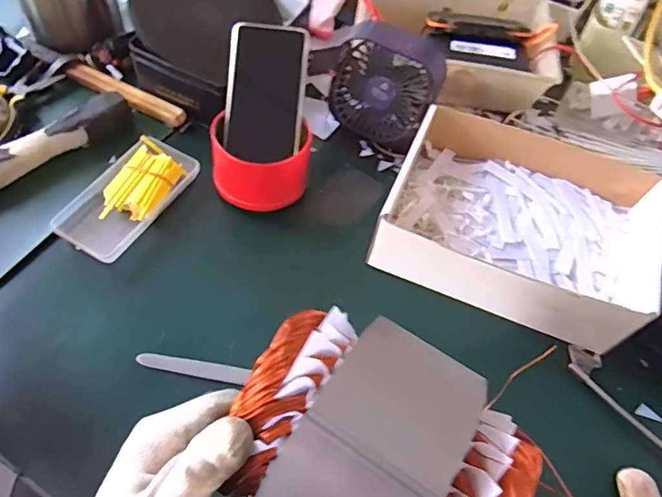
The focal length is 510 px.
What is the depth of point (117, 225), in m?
0.522
